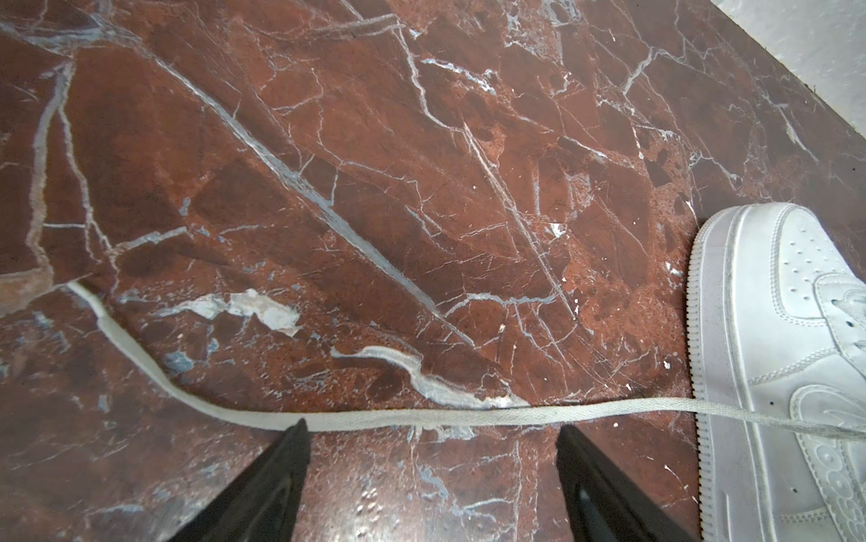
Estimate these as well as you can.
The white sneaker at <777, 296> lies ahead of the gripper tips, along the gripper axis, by 0.111 m.
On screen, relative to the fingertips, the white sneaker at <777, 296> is higher.
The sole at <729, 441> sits 0.199 m from the camera.
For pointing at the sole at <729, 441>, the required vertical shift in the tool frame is down.
